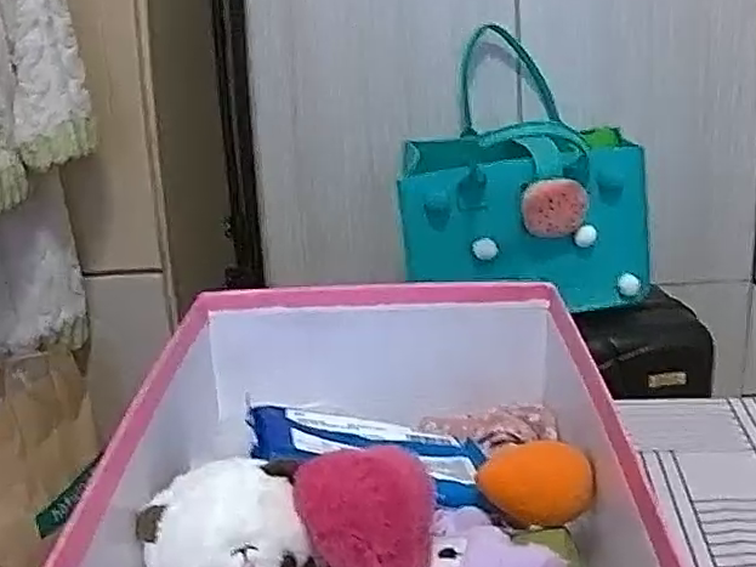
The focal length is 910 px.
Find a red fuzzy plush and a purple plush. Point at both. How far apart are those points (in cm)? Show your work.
Red fuzzy plush: pixel (364, 523), depth ≈ 35.5 cm
Purple plush: pixel (498, 566), depth ≈ 36.5 cm
Offset in the image plane ≈ 5.7 cm
Depth offset = 36.5 − 35.5 = 1.0 cm
Total distance = √(offset in the image plane² + depth offset²) = √(5.7² + 1.0²) = 5.8 cm
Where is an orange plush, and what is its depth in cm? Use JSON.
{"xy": [536, 481], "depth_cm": 40.3}
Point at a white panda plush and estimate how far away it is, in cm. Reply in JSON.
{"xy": [219, 536], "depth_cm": 35.4}
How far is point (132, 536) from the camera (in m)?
0.36
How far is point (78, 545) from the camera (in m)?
0.30
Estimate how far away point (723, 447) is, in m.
0.57
